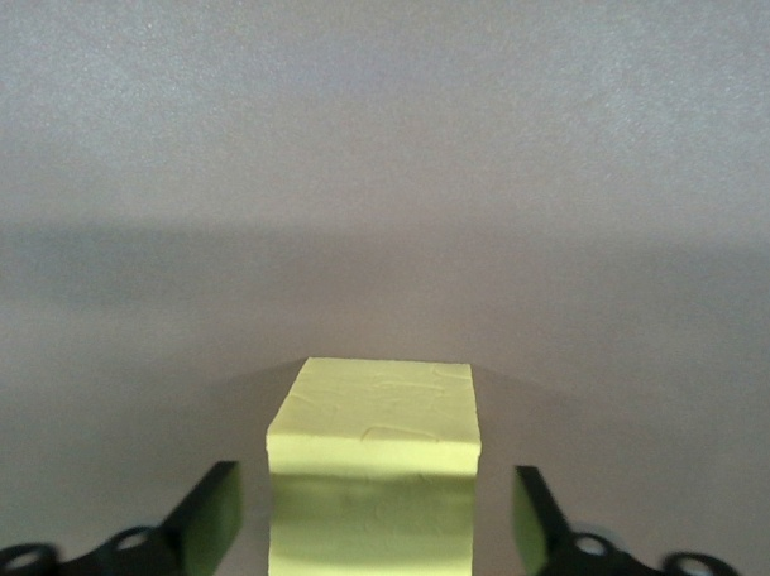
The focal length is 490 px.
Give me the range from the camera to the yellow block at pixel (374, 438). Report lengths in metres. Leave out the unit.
0.136
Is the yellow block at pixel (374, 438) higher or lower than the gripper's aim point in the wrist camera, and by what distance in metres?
0.028 up
